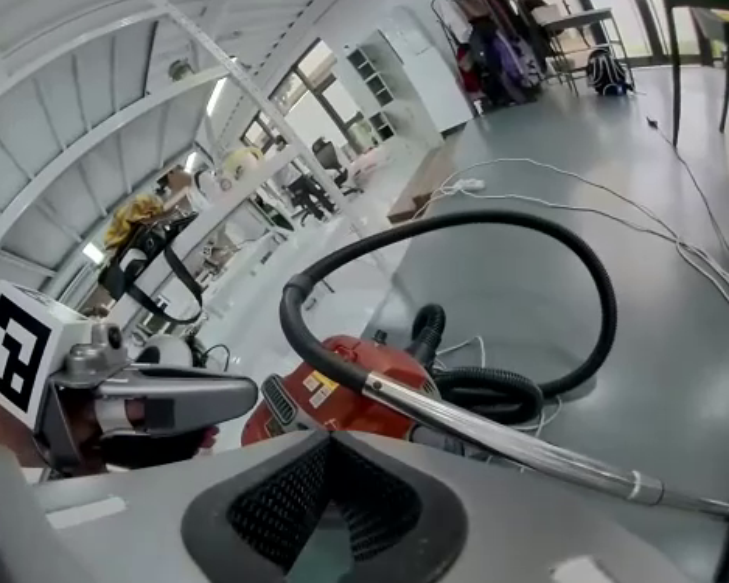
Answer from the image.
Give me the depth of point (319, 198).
3.682 meters
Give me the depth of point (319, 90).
3.589 meters
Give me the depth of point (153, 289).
0.465 meters
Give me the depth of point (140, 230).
0.456 meters
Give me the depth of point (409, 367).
0.332 meters
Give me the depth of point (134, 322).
0.450 meters
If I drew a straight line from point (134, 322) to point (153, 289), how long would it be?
0.113 meters
